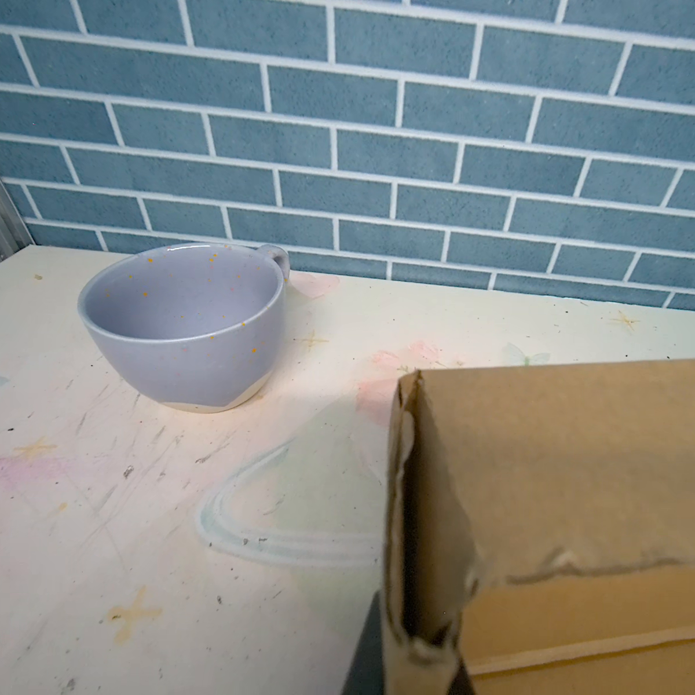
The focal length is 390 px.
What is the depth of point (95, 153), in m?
0.404
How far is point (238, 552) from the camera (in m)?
0.210
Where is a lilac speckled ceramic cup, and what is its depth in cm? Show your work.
Position in the image: (180, 310)
Endpoints: (177, 408), (186, 243)
Size in pixels = √((186 - 177)² + (408 - 243)²) = 165 px
Real size ≈ 12.3 cm
Depth = focal length · real size / size in pixels = 390 · 12.3 / 165 = 29.1 cm
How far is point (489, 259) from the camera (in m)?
0.456
